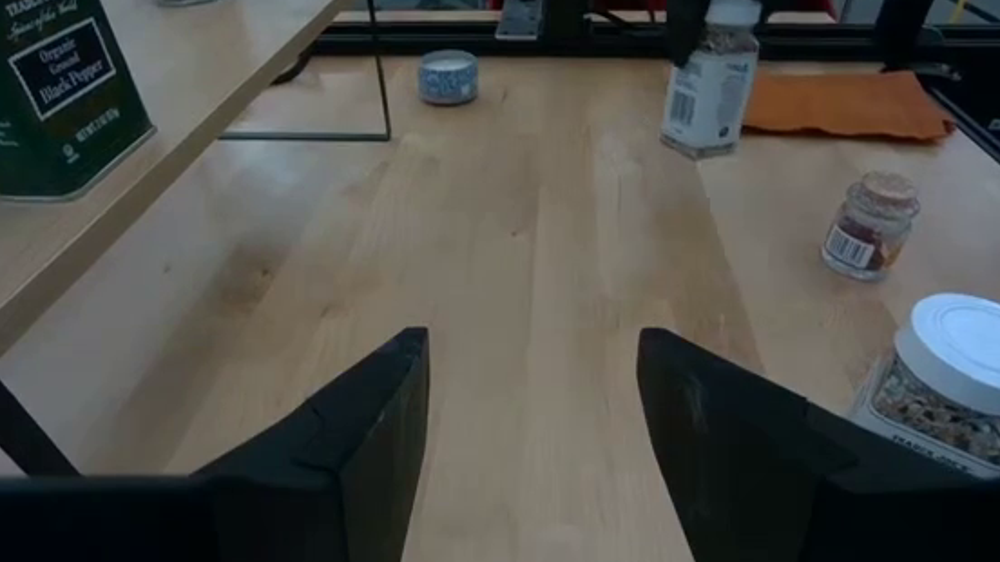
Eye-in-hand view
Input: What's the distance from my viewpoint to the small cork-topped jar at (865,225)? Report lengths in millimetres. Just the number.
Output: 363
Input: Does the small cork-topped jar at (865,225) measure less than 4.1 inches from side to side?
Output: Yes
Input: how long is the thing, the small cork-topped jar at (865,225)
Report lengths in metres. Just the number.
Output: 0.069
